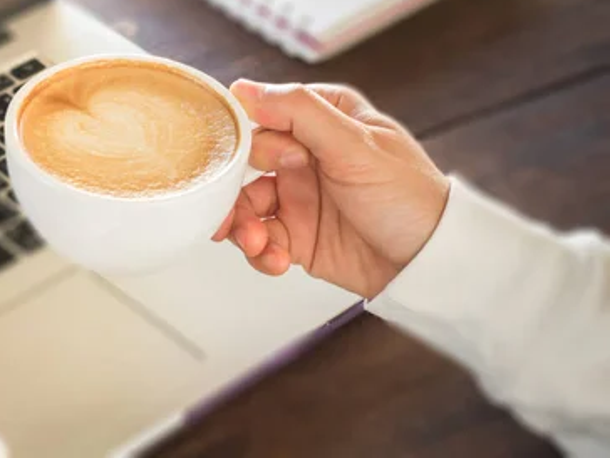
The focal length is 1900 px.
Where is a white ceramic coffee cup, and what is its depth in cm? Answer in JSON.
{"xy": [126, 217], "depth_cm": 67.5}
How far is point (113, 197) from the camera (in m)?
0.676
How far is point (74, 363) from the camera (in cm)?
85.5
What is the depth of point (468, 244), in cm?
78.3
